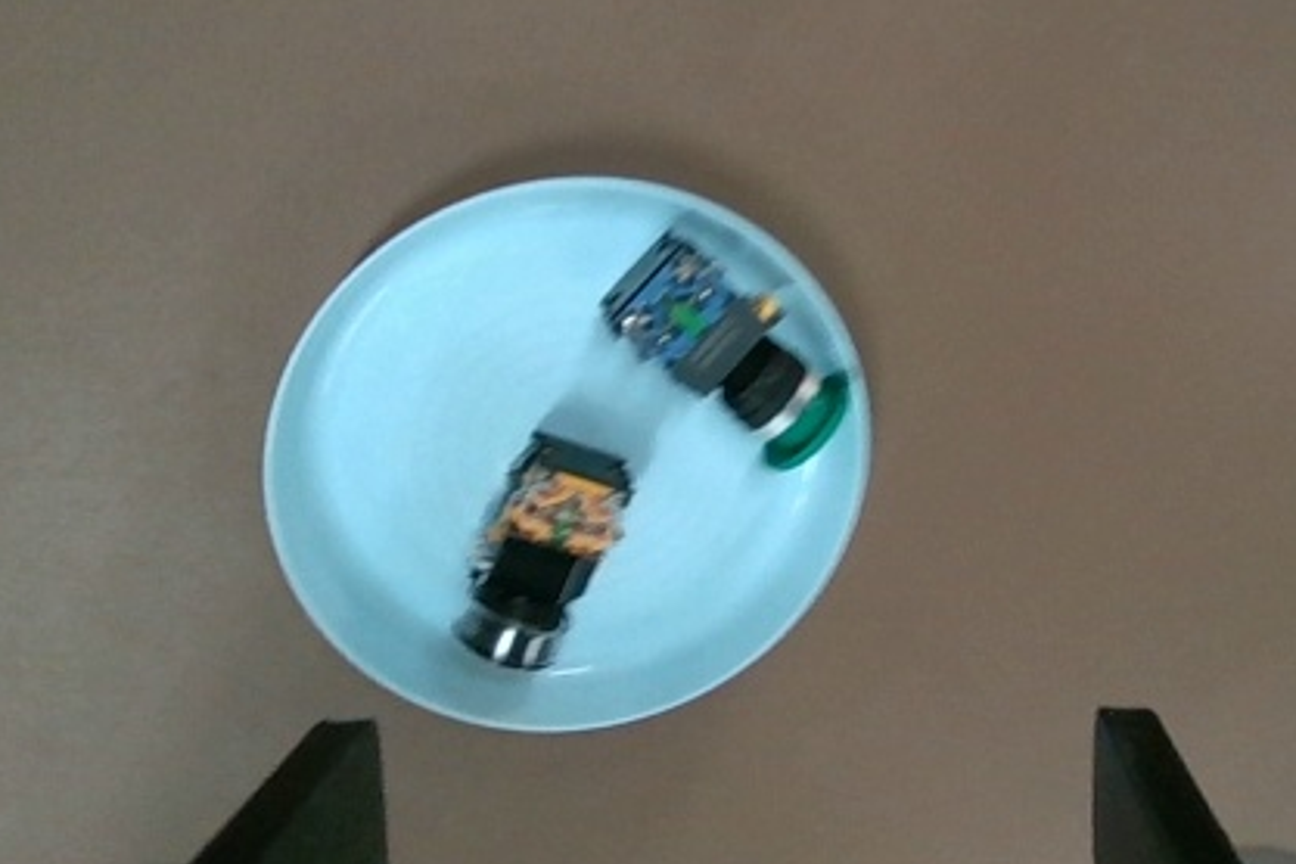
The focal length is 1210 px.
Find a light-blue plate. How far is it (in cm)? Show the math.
Location: (461, 343)
Endpoints: (265, 453), (868, 453)
Apparent span = 868 − 265 = 603 px
Real span ≈ 18.6 cm
Distance from the camera = focal length × real span / apparent span = 1210 × 18.6 / 603 = 37.3 cm
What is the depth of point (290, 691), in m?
0.390
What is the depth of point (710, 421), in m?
0.402
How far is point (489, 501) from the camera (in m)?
0.390
